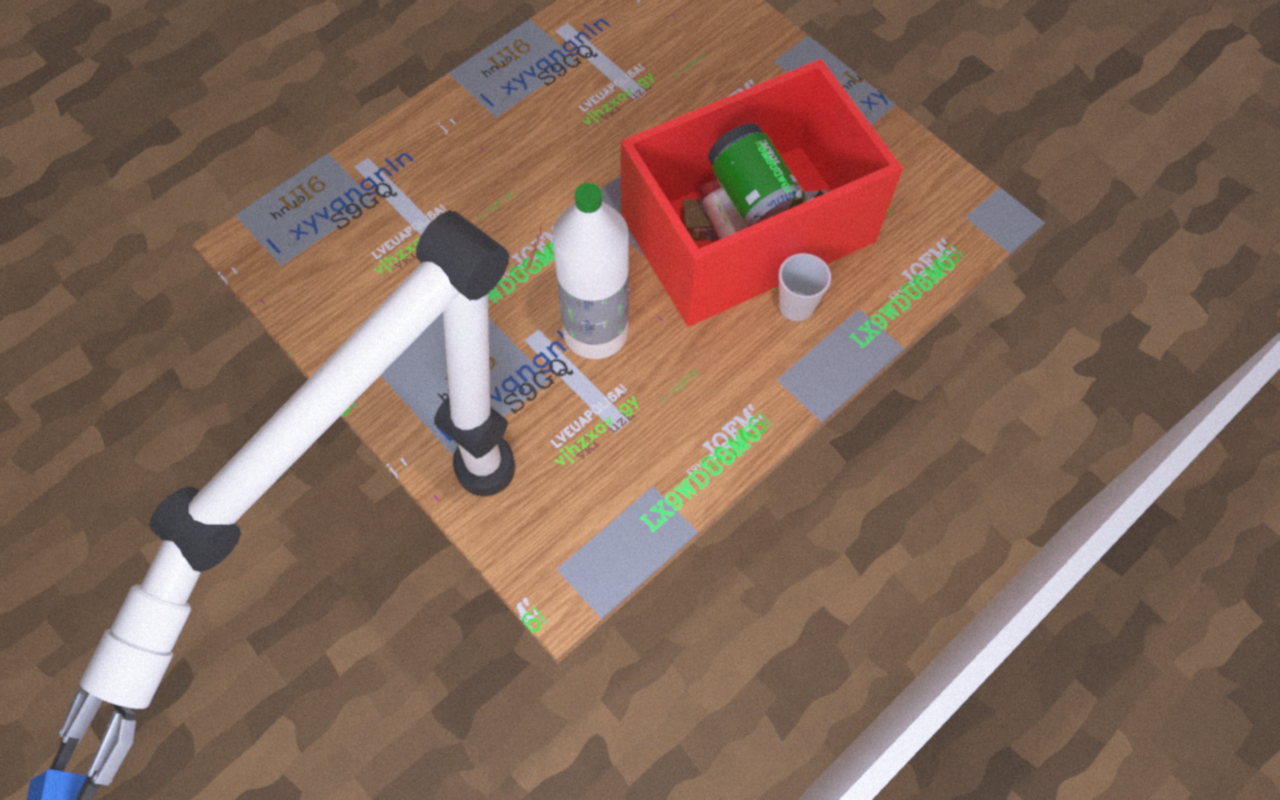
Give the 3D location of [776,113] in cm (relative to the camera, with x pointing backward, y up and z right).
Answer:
(-151.2, 39.2, 18.7)

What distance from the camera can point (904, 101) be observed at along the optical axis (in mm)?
2430

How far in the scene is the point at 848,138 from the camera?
1.473 m

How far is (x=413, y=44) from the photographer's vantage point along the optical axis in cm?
248.4

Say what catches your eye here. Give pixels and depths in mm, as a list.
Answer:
- cup [803,282]: 1495 mm
- jar [754,174]: 1388 mm

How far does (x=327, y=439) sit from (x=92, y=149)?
0.882 metres

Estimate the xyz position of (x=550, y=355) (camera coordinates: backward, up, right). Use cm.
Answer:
(-147.3, 5.9, -11.9)

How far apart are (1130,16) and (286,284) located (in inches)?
80.38

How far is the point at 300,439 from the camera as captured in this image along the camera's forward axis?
3.413 feet

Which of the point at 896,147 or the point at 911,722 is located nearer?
the point at 911,722

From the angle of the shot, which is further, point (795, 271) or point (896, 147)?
point (896, 147)

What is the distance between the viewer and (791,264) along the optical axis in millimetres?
1459

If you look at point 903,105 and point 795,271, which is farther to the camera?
point 903,105

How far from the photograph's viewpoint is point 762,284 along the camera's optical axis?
1.491 metres

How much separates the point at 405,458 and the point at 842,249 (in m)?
0.651

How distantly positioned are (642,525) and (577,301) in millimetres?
288

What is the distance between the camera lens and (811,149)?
1.589m

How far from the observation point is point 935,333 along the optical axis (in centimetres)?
218.7
